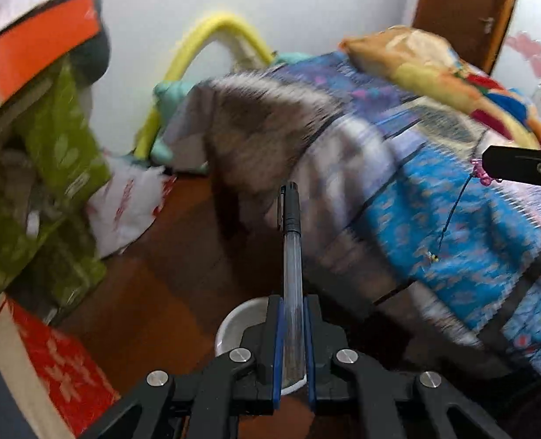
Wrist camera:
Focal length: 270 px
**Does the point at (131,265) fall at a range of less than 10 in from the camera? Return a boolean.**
false

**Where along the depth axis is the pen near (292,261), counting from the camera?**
5.5 in

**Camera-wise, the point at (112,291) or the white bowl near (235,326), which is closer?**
the white bowl near (235,326)

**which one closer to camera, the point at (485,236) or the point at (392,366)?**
the point at (485,236)

